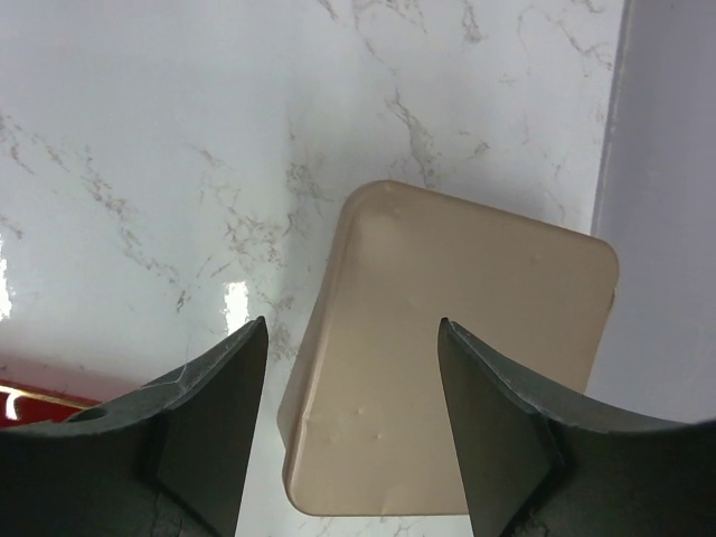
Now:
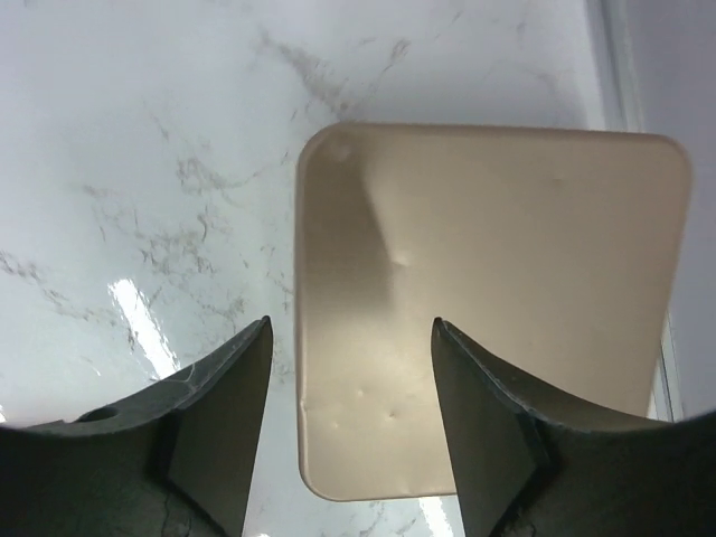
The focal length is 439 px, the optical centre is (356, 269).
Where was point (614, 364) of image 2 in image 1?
hidden
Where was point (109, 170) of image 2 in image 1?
[232, 146]
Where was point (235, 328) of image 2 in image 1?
[276, 321]
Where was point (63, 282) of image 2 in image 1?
[143, 227]
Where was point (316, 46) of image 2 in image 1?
[428, 121]
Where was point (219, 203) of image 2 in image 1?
[310, 209]
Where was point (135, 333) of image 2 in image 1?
[187, 297]
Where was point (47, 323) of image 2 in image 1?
[108, 260]
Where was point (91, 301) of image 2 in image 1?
[160, 254]
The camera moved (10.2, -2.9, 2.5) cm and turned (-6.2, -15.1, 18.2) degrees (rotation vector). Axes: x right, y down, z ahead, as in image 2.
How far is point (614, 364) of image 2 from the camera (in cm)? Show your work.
Same point in image 1: hidden, so can't triangulate
Estimated depth ≈ 21.5 cm
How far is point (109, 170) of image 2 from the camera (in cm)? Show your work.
Same point in image 1: (232, 146)
Lens distortion: small
Corrected for the turn = (232, 146) rotated by (6.2, 15.1, -18.2) degrees = (308, 128)
Shift in x = 308 - 109 = 199 px
Pixels from centre = 308 - 356 = -48 px
Depth = (focal length · move right - pixels from centre · move ahead) / shift = (439 · 10.2 - (-48) · 2.5) / 199 = (4477.8 - (-120)) / 199 = 4597.8 / 199 = 23.1 cm
